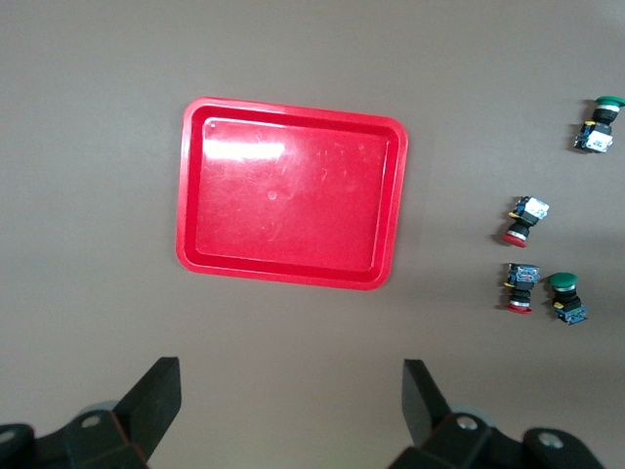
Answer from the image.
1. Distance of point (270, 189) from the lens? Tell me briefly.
Point (270, 189) has a depth from the camera of 59.6cm.
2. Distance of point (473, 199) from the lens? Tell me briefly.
Point (473, 199) has a depth from the camera of 60.5cm.
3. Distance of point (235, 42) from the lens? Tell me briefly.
Point (235, 42) has a depth from the camera of 56.2cm.
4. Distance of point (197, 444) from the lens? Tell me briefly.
Point (197, 444) has a depth from the camera of 66.7cm.
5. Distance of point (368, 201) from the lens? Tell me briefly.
Point (368, 201) has a depth from the camera of 60.1cm.
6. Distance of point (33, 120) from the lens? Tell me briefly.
Point (33, 120) has a depth from the camera of 57.5cm.
